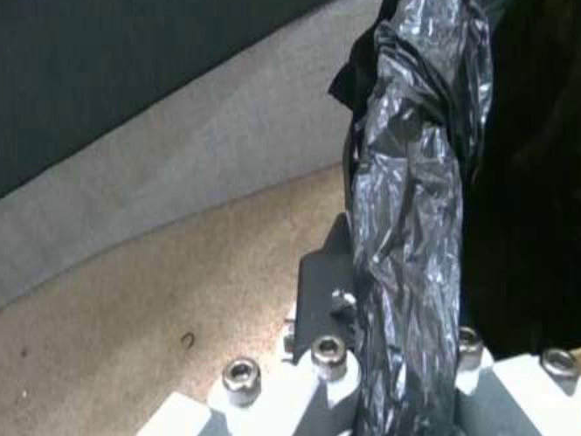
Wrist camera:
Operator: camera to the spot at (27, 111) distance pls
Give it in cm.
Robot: 33
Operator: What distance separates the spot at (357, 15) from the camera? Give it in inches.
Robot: 16
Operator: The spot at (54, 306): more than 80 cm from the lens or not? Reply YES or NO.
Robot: NO
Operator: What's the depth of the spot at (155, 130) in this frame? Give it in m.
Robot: 0.44
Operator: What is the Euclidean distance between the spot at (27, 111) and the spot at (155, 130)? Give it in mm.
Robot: 128
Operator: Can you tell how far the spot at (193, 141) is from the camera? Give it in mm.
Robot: 466
